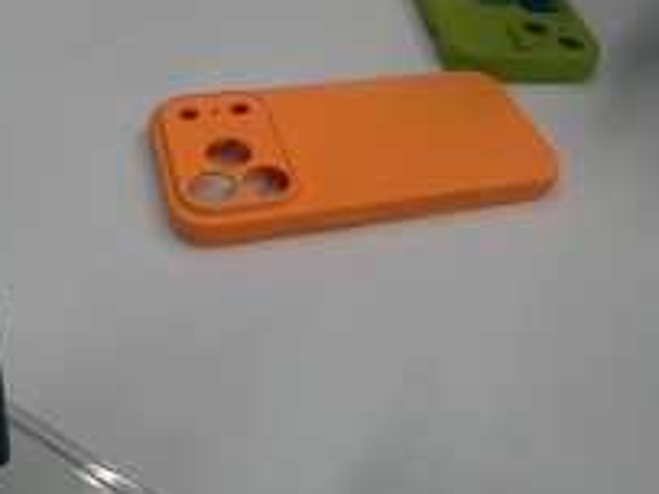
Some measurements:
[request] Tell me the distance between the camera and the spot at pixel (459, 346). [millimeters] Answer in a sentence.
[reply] Relative to the camera, the spot at pixel (459, 346) sits at a depth of 229 millimeters.
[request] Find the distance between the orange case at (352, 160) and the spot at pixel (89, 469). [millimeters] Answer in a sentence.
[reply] In the real scene, the orange case at (352, 160) and the spot at pixel (89, 469) are separated by 145 millimeters, point to point.
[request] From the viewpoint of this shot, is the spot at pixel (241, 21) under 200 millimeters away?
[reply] no
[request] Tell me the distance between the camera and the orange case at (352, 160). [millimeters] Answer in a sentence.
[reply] The distance between the lens and the orange case at (352, 160) is 268 millimeters.
